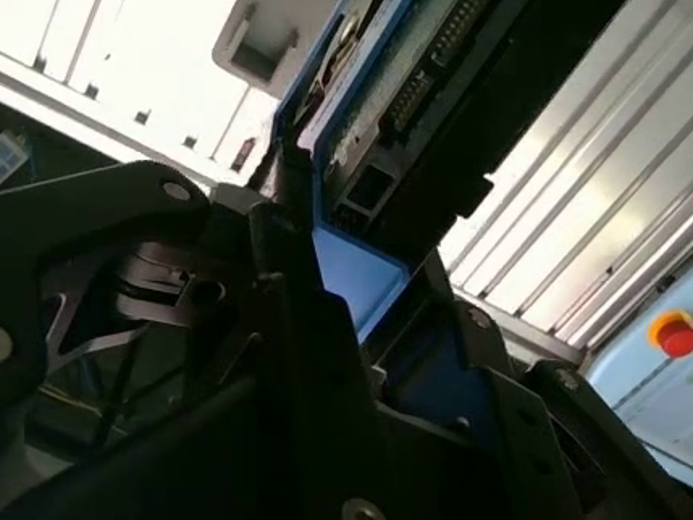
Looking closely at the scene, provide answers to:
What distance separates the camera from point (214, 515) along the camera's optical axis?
65 millimetres

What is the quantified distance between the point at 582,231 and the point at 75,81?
16.33 inches

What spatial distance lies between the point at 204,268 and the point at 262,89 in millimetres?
342

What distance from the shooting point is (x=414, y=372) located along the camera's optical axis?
0.13 m

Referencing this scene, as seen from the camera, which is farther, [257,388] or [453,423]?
[453,423]

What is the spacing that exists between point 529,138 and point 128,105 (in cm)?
30.2

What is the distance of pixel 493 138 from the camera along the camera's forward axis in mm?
116

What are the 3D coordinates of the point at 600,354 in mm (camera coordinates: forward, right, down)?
(565, 217, 81)

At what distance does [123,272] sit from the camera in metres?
0.10

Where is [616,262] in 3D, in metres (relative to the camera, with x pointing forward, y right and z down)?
(0.558, 0.228, 0.002)

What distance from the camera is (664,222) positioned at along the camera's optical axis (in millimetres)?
537

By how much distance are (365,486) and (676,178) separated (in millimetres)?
524

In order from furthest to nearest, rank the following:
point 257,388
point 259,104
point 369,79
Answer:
point 259,104
point 369,79
point 257,388

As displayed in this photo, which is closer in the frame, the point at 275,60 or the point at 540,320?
the point at 275,60

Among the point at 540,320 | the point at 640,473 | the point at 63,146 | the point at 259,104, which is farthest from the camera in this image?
the point at 63,146

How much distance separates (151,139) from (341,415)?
1.456ft

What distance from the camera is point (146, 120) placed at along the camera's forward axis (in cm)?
47.4

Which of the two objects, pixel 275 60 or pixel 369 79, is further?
pixel 275 60

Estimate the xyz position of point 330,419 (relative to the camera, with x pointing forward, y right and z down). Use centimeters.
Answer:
(7.5, -0.2, 1.8)

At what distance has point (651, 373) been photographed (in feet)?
1.87

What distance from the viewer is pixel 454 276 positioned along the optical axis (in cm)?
55.7

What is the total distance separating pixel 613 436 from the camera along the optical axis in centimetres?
11.0

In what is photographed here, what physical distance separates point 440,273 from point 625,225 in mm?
451
